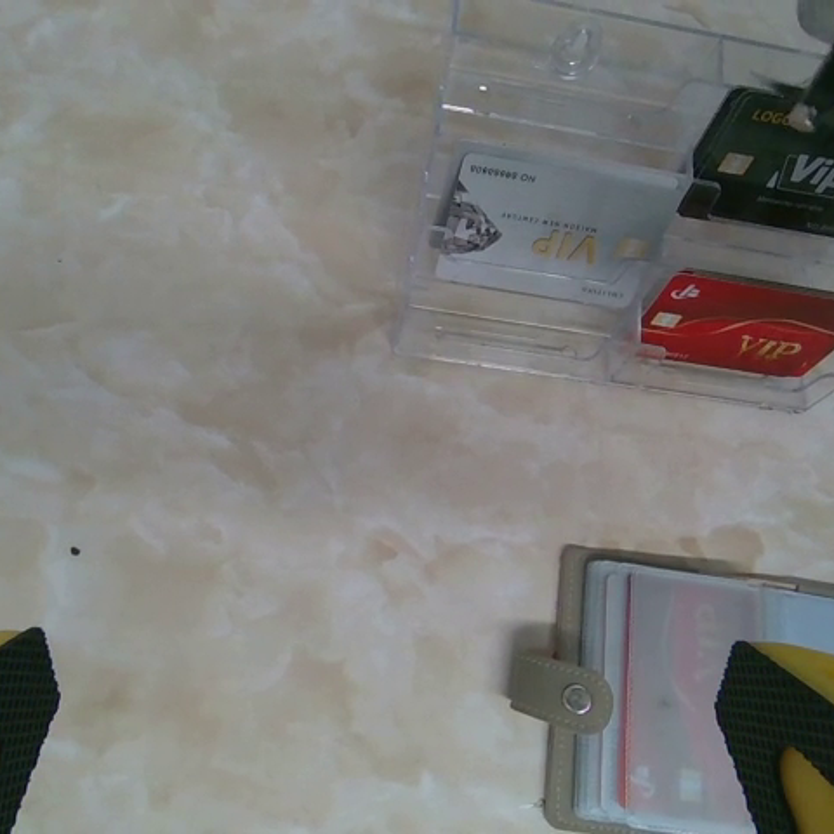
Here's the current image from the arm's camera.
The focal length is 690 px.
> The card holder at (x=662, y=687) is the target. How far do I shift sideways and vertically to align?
0.107 metres right, 0.135 metres down.
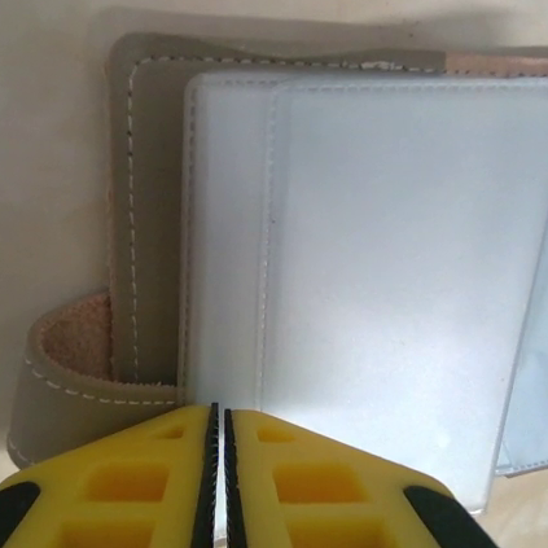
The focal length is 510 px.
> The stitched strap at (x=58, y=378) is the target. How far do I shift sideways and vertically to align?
0.026 metres left, 0.018 metres up.
